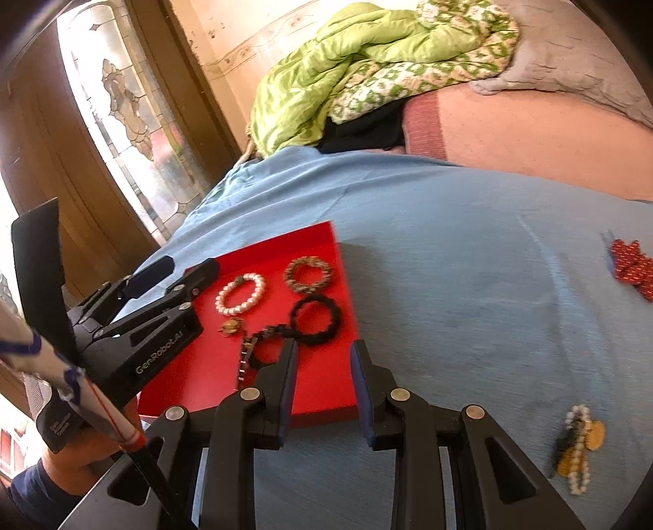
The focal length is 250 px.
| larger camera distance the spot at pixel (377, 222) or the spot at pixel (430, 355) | the spot at pixel (377, 222) |
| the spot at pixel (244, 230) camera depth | 43.9 cm |
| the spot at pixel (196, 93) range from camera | 79.7 cm |
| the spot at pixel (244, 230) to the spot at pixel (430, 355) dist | 37.6 cm |
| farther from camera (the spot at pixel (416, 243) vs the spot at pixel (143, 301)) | the spot at pixel (143, 301) |
